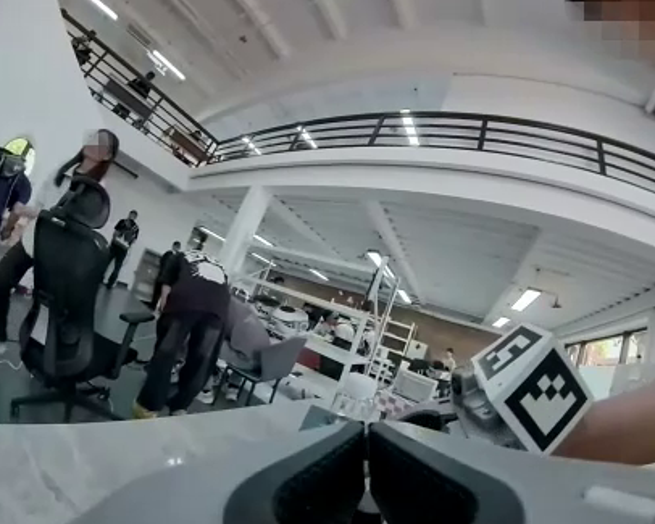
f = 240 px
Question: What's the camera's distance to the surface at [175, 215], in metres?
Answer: 5.404 metres

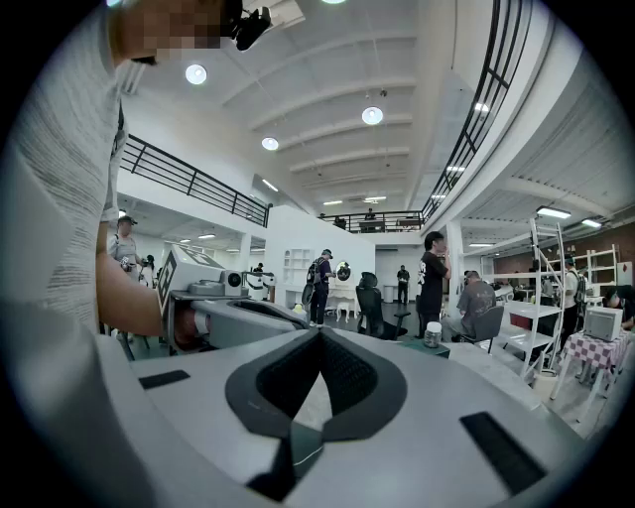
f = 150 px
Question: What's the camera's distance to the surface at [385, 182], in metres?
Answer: 6.913 metres

